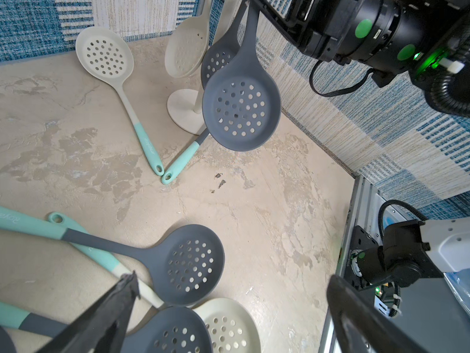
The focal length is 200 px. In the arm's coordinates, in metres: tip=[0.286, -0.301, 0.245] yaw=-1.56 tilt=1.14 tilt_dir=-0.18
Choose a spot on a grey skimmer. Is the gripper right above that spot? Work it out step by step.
Grey skimmer: pixel (240, 113)
Going straight down, the gripper lands at: (171, 310)
Gap right in the image: about 0.034 m
Gap up in the image: about 0.202 m
Image right, in the arm's axes = (cos(yaw), sin(yaw)) = (cos(-1.56), sin(-1.56)) = (0.011, -1.000)
Image up, in the arm's axes = (-sin(yaw), cos(yaw)) = (1.000, 0.011)
Move = gap right * image right + gap up * image up = 0.034 * (0.011, -1.000) + 0.202 * (1.000, 0.011) = (0.202, -0.032) m
Target = tip + move = (0.286, -0.301) + (0.202, -0.032) = (0.488, -0.333) m
Distance to move = sqrt(0.202^2 + (-0.032)^2) = 0.205 m
Lined up (within 0.02 m)? 0.205 >= 0.02, so no
